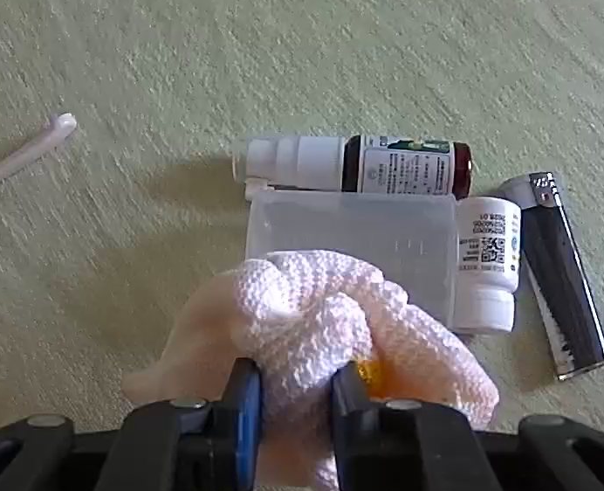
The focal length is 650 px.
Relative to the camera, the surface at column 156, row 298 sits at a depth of 25cm.
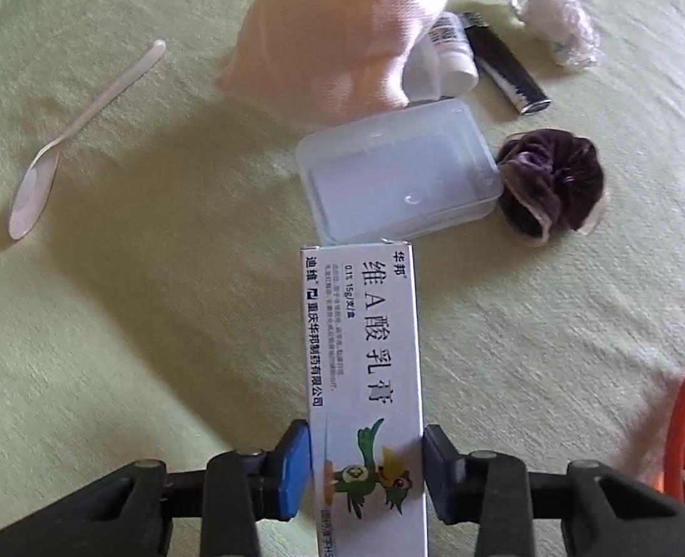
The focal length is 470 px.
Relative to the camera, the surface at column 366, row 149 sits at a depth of 23cm.
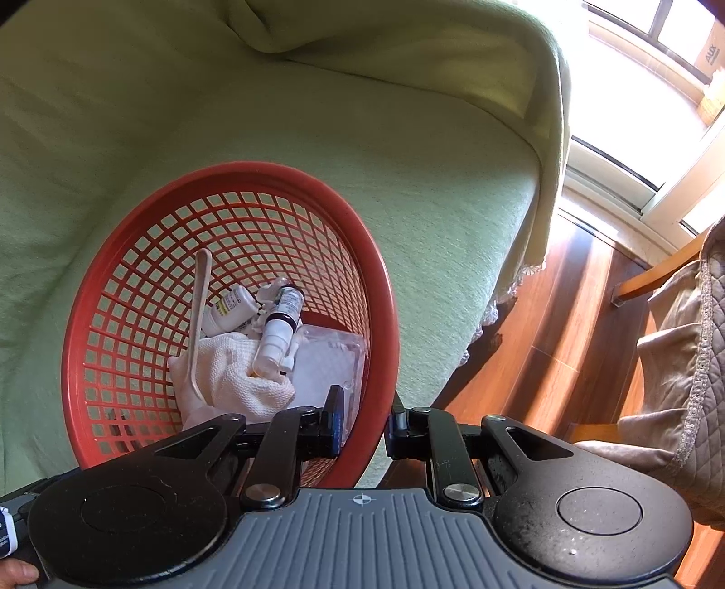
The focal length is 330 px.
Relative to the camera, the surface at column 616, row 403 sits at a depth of 61cm.
